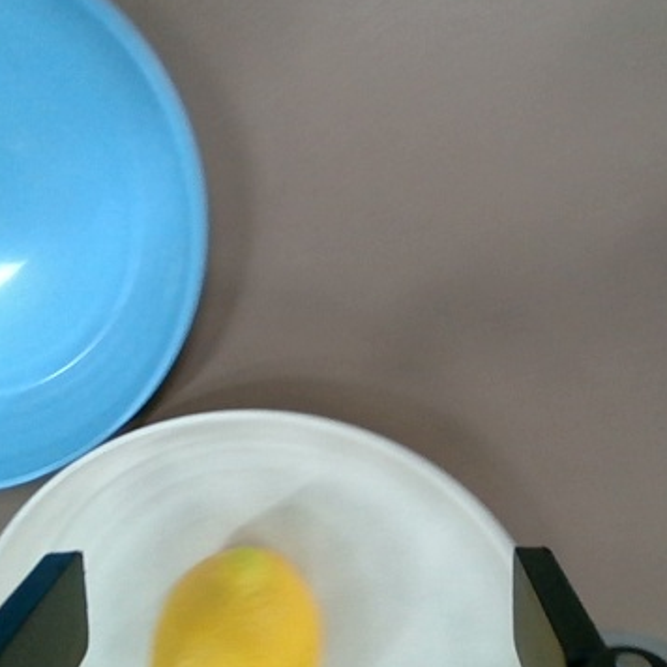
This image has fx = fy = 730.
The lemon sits 96 mm from the gripper's fingertips.
